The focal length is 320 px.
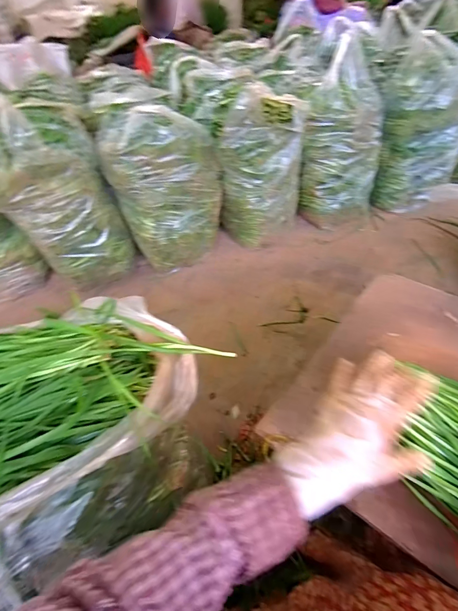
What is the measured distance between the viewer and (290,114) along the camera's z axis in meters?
0.973

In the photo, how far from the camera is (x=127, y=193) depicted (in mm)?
1024

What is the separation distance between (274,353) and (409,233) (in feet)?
2.716

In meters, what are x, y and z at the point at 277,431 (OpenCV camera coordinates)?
(0.067, 0.174, 0.448)

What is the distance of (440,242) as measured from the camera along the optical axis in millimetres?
1202

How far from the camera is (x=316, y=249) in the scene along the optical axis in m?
1.274

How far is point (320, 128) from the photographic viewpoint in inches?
43.43

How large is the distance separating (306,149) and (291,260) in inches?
15.50

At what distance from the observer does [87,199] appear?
38.83 inches

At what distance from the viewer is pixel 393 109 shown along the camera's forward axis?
1.118m

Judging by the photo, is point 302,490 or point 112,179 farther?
point 112,179

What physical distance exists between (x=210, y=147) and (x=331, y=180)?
1.627 feet

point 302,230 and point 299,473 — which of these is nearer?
point 299,473

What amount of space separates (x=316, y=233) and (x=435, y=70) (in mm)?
620

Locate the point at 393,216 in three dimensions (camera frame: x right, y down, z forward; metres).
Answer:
(0.703, -0.382, 1.381)

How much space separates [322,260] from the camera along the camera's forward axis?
123.9cm

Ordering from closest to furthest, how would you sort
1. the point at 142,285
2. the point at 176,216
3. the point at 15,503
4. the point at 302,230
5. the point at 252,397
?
the point at 15,503 → the point at 252,397 → the point at 176,216 → the point at 142,285 → the point at 302,230

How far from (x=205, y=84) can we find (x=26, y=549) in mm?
1347

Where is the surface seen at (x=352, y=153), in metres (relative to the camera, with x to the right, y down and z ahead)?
(0.431, -0.531, 1.129)

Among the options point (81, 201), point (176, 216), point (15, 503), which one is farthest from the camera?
point (176, 216)

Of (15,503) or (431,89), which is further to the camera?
(431,89)

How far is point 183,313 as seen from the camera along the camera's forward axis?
3.610 feet

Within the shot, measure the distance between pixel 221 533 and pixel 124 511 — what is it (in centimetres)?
24.4
